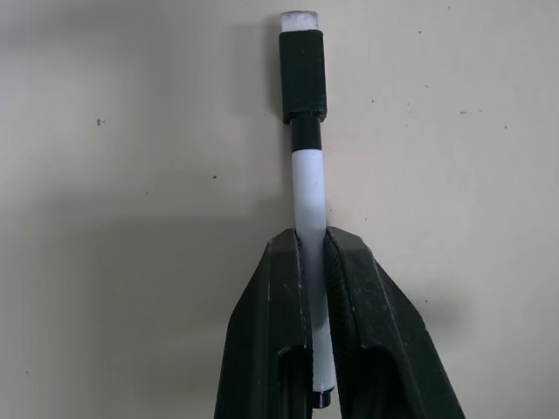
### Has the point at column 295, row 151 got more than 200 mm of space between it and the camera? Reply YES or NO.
NO

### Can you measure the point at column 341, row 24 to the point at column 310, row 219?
57 mm or so.

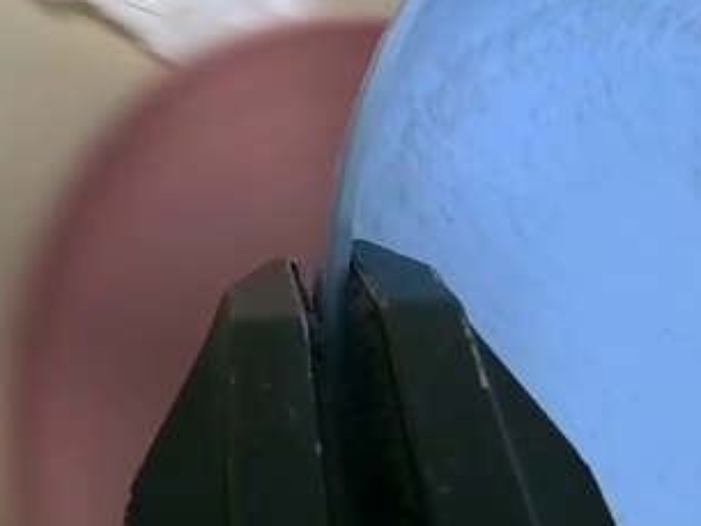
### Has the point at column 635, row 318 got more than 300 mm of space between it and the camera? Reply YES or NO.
NO

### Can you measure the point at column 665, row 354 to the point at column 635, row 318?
7 mm or so.

